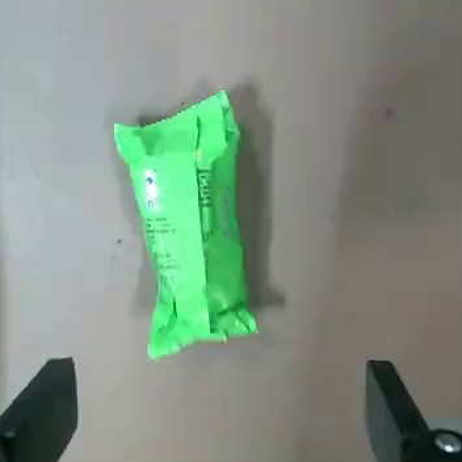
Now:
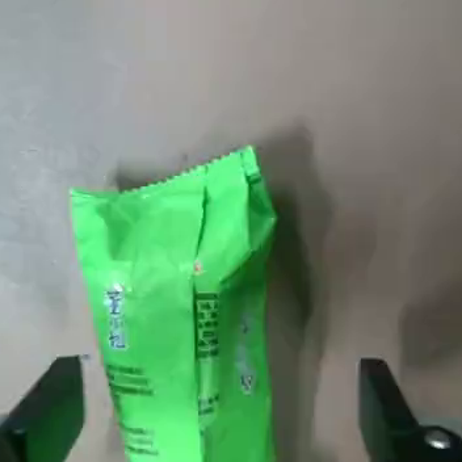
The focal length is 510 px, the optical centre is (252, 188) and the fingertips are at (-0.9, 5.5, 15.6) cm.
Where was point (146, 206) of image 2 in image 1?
[161, 131]
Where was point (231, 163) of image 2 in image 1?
[212, 101]
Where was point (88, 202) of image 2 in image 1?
[128, 129]
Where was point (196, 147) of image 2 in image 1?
[188, 96]
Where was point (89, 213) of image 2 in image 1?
[129, 134]
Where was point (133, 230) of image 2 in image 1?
[156, 143]
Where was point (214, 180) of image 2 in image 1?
[202, 112]
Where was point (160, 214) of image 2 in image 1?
[171, 134]
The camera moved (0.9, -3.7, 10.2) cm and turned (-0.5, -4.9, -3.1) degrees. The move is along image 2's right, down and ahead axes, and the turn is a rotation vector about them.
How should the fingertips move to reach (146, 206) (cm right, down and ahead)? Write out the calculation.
In image 1: (161, 131)
Lens distortion: small
Corrected for the turn = (161, 131) rotated by (0.5, 4.9, 3.1) degrees = (209, 124)
Disparity in y = 124 − 206 = -82 px
Pixels from centre = 124 − 188 = -64 px
Depth = (focal length × move down − pixels from centre × move ahead) / disparity = (510 × (-3.7) − (-64) × 10.2) / (-82) = (-1887 − (-652.8)) / (-82) = -1234.2 / (-82) = 15.1 cm
Right of the camera = (x − centre x) × depth / focal length = (146 − 252) × 15.1 / 510 = -3.1 cm
Down from the camera = (y − centre y) × depth / focal length = (206 − 188) × 15.1 / 510 = 0.5 cm
Offset = (right, down, depth) − fingertips = (-3.1, 0.5, 15.1) − (-0.9, 5.5, 15.6) = (-2.2, -5.0, -0.5) cm
Between the fingers? no
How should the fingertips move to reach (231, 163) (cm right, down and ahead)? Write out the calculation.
In image 1: (212, 101)
Lens distortion: small
Corrected for the turn = (212, 101) rotated by (0.5, 4.9, 3.1) degrees = (261, 96)
Disparity in y = 96 − 163 = -67 px
Pixels from centre = 96 − 188 = -92 px
Depth = (focal length × move down − pixels from centre × move ahead) / disparity = (510 × (-3.7) − (-92) × 10.2) / (-67) = (-1887 − (-938.4)) / (-67) = -948.6 / (-67) = 14.2 cm
Right of the camera = (x − centre x) × depth / focal length = (231 − 252) × 14.2 / 510 = -0.6 cm
Down from the camera = (y − centre y) × depth / focal length = (163 − 188) × 14.2 / 510 = -0.7 cm
Offset = (right, down, depth) − fingertips = (-0.6, -0.7, 14.2) − (-0.9, 5.5, 15.6) = (0.3, -6.2, -1.4) cm
Between the fingers? no
